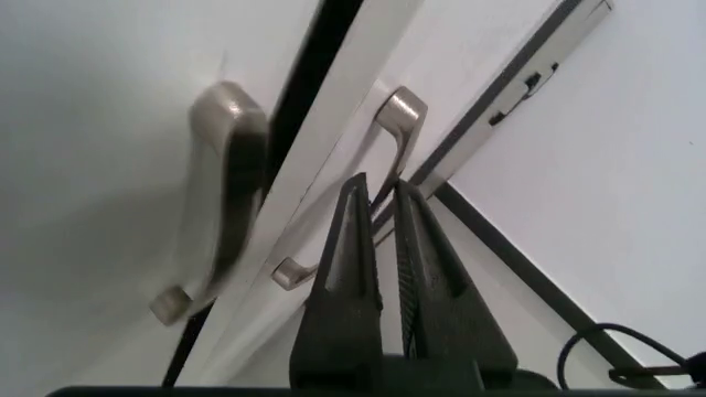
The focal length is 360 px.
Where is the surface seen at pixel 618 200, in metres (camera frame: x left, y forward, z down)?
(-0.819, 1.071, -0.007)

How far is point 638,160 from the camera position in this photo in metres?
1.009

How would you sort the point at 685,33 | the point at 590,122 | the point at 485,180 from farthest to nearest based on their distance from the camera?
the point at 485,180
the point at 590,122
the point at 685,33

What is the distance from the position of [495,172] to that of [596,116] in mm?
334

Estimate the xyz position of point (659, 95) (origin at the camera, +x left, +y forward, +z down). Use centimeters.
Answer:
(-82.3, 93.3, -28.3)

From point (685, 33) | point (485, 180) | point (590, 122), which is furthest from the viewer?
point (485, 180)

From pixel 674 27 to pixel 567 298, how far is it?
0.863 meters

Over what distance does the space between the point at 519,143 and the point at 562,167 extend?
14.8 centimetres

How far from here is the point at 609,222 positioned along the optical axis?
110.4cm

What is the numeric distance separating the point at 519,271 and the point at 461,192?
363mm

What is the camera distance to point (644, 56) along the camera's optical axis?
3.008ft

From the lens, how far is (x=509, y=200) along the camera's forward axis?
49.42 inches

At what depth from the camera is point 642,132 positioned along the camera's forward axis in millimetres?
980

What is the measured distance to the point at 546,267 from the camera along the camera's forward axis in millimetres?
1269

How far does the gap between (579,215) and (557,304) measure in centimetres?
35.5

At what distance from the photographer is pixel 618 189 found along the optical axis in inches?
41.77

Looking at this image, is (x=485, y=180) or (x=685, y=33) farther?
(x=485, y=180)

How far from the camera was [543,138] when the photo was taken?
112.3cm

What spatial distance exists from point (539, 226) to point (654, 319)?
44.6cm

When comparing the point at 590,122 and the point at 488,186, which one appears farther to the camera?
the point at 488,186

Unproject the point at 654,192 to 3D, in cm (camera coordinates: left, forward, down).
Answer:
(-88.2, 101.4, -2.9)

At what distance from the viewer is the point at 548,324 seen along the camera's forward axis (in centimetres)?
122.4
